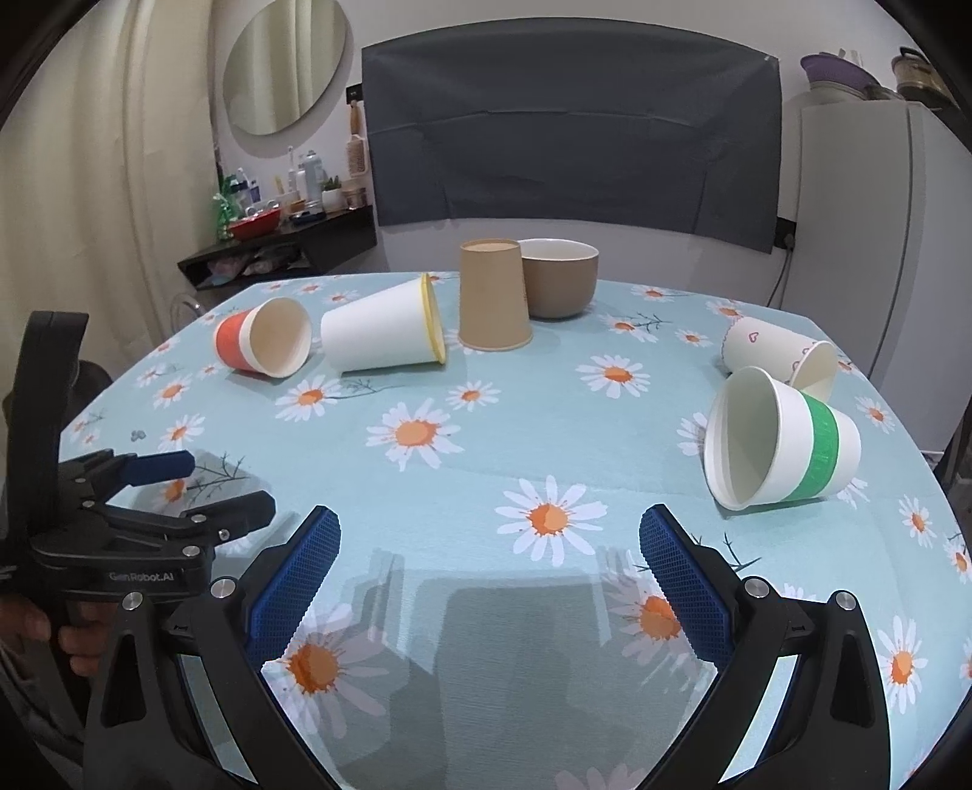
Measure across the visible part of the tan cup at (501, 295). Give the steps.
True size ≈ 5.6 cm
Edges: (460, 295), (525, 295)
Apparent size = 525 - 460 = 65 px
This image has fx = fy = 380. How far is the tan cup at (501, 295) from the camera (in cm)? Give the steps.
Depth = focal length × true size / apparent size = 380 × 5.6 / 65 = 32.7 cm
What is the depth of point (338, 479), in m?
0.206
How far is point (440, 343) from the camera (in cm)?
29.1
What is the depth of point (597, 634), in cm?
12.8
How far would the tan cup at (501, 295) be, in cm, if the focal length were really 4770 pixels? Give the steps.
Depth = focal length × true size / apparent size = 4770 × 5.6 / 65 = 411.0 cm
